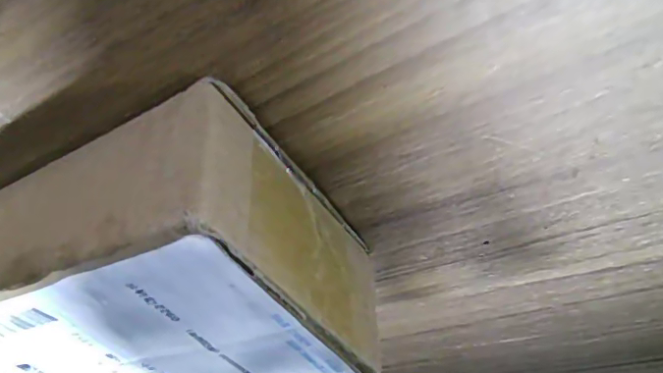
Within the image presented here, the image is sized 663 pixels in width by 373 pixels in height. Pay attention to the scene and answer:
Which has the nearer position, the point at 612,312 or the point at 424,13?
the point at 424,13

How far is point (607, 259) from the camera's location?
17.2 cm

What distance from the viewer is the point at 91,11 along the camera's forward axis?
0.116 meters

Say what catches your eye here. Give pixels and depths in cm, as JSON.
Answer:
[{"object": "box", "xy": [163, 278], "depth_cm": 10.8}]

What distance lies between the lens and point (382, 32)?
11.9cm

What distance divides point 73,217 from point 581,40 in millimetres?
116

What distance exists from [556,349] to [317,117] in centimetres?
14.0

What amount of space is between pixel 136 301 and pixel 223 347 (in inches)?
1.01

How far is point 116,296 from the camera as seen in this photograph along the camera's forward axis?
0.372ft

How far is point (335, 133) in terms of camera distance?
5.47 inches

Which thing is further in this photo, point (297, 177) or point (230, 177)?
point (297, 177)

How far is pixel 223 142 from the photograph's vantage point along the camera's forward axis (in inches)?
4.60

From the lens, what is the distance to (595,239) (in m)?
0.166

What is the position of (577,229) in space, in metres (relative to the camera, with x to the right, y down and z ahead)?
(0.068, 0.013, 0.162)

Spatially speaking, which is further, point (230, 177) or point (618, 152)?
point (618, 152)

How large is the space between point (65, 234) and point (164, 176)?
0.099ft

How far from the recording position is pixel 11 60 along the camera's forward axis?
125 millimetres

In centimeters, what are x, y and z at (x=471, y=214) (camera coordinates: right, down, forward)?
(3.9, 0.8, 15.9)
